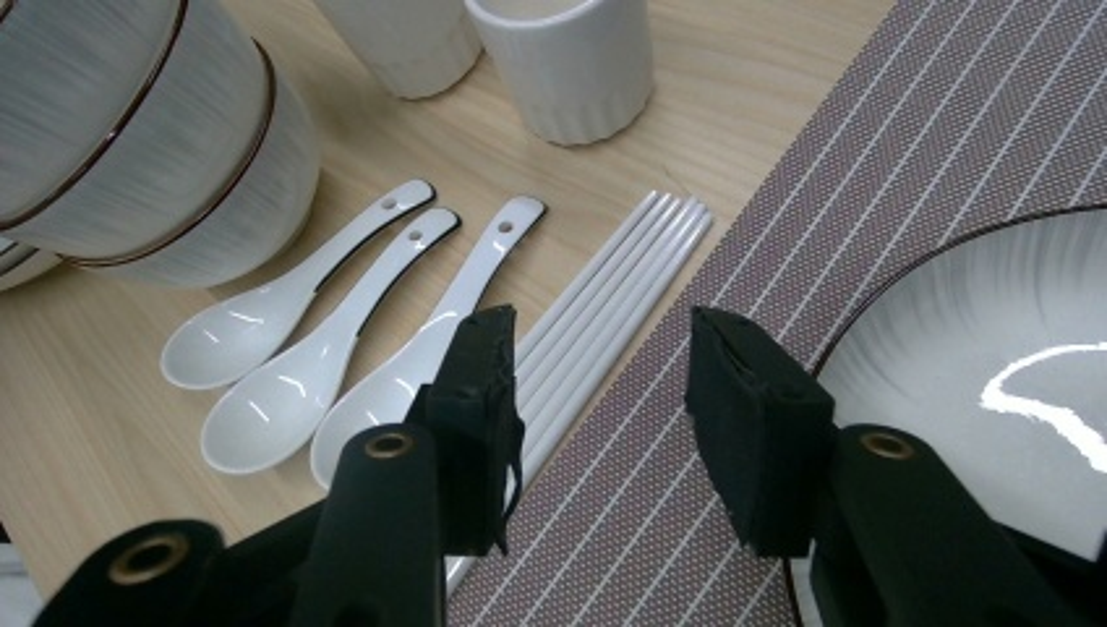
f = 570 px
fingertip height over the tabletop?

about 3.7 in

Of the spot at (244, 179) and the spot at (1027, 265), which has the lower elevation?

the spot at (1027, 265)

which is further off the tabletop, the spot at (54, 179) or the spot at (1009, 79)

the spot at (54, 179)

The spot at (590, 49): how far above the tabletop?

about 2.1 in

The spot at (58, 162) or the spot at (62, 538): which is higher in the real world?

the spot at (58, 162)

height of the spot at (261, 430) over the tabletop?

about 0.6 in

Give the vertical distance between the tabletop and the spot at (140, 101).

about 3.9 in

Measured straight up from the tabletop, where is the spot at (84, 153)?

about 4.0 in

